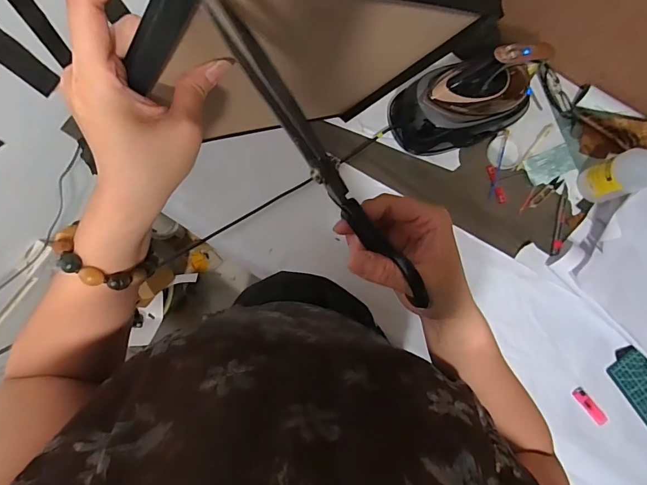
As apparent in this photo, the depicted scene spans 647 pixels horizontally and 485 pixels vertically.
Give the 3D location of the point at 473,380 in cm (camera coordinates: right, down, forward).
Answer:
(13.4, 12.3, 35.8)

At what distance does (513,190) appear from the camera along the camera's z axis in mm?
848

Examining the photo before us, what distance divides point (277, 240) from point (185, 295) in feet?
2.65

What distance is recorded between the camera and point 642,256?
0.84 m

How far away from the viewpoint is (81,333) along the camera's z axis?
1.036 feet

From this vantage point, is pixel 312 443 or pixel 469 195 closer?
pixel 312 443

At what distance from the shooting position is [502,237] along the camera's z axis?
848 mm

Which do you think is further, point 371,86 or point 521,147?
point 521,147

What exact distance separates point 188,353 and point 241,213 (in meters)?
0.54

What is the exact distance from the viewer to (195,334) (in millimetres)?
298

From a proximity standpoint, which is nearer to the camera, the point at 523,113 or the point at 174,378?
the point at 174,378

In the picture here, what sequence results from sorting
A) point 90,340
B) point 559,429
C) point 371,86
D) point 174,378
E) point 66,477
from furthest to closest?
point 559,429, point 371,86, point 90,340, point 174,378, point 66,477

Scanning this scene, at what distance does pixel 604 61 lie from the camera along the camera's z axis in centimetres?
86.1

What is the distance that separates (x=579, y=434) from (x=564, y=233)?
39.8 centimetres

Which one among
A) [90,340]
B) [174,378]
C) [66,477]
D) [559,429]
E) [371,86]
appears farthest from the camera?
[559,429]

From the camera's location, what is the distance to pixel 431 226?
0.986 ft

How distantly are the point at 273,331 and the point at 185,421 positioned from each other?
101 mm

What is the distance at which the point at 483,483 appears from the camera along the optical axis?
241 mm

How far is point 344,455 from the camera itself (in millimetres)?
220

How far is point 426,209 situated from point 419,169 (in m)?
0.58

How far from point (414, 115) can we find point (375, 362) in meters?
0.62

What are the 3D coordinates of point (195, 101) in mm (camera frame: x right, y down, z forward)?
(-83, -91, 256)

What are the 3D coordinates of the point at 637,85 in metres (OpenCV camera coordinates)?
(0.700, -0.351, 0.902)
